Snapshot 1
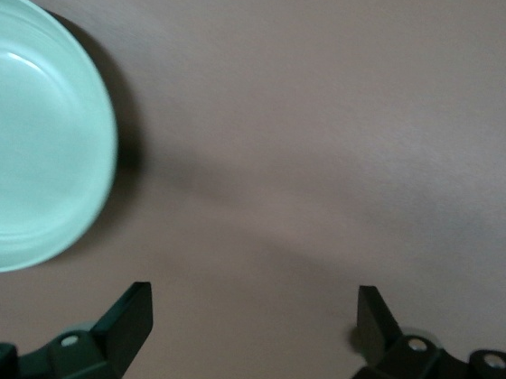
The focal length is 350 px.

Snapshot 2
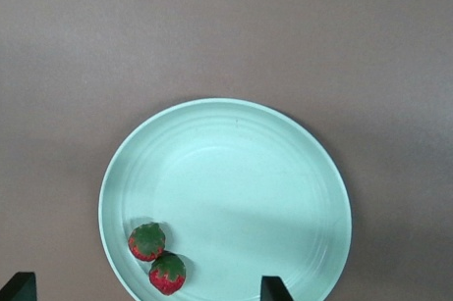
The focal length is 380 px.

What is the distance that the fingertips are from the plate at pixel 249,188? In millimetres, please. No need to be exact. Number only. 167
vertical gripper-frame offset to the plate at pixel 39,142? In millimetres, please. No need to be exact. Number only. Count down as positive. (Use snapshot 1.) -76
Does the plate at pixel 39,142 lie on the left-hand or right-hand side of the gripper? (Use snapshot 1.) left
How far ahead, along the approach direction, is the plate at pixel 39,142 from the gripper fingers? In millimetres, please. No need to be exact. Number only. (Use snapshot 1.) 98
